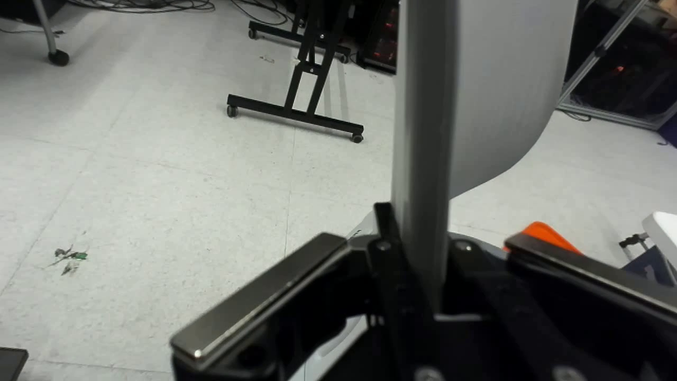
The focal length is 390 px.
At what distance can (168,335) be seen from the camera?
88.3 cm

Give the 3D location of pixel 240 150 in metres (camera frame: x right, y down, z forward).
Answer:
(-0.345, -0.142, 1.384)

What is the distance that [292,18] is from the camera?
2299 millimetres

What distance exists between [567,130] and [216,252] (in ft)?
7.542

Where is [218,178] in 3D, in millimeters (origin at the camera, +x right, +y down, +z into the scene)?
(-387, -38, 1259)

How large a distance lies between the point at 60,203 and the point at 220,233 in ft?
1.366

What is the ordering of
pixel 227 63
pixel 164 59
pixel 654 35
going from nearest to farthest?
pixel 164 59 → pixel 227 63 → pixel 654 35

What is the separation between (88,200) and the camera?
3.481ft

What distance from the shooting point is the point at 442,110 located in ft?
0.327

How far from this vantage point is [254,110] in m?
1.574

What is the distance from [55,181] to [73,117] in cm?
28.7

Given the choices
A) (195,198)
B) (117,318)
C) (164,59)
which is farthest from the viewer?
(164,59)

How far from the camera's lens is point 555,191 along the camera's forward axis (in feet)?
6.121

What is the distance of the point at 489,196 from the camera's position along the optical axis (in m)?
1.662

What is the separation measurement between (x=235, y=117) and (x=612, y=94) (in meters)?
2.563

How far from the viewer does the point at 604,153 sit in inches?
92.64

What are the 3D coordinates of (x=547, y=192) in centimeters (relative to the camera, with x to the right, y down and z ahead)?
(99.2, 0.9, 183.4)

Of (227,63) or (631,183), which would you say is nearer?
(227,63)

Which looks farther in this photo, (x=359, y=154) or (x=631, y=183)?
(x=631, y=183)

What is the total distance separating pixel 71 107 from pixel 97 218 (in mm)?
490

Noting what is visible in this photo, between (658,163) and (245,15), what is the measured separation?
271.8 centimetres

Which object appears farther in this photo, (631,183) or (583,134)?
(583,134)

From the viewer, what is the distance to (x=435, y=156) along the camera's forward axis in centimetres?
10.5
